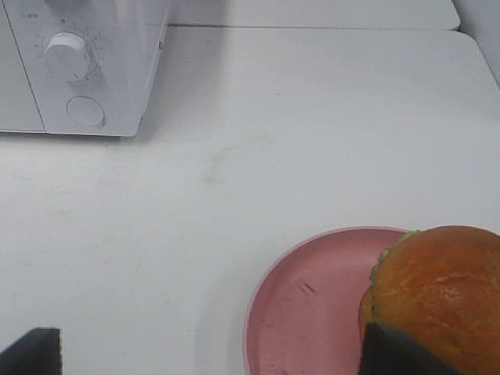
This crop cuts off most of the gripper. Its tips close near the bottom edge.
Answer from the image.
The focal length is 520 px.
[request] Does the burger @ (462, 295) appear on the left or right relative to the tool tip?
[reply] right
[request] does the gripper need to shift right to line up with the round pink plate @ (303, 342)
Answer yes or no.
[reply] yes
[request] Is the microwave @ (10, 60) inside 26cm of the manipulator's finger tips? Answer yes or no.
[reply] no
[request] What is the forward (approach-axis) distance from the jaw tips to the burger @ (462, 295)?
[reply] about 15.6cm
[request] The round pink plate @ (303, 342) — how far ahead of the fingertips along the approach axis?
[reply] about 22.6cm
